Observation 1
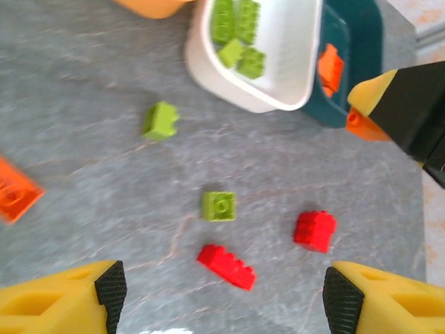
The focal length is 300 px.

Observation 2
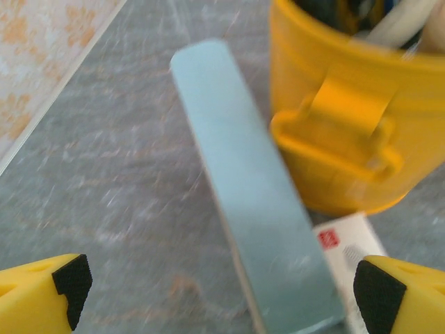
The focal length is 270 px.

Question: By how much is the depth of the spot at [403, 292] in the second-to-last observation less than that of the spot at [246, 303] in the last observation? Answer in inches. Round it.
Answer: 3

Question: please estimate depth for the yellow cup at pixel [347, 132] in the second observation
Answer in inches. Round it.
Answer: 3

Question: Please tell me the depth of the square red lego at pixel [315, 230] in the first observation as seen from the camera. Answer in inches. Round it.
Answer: 16

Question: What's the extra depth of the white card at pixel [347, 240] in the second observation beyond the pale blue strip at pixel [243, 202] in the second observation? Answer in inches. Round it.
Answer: 1

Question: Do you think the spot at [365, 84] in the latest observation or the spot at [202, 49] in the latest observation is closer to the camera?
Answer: spot at [365, 84] in the latest observation

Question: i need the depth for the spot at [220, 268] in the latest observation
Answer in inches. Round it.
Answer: 6

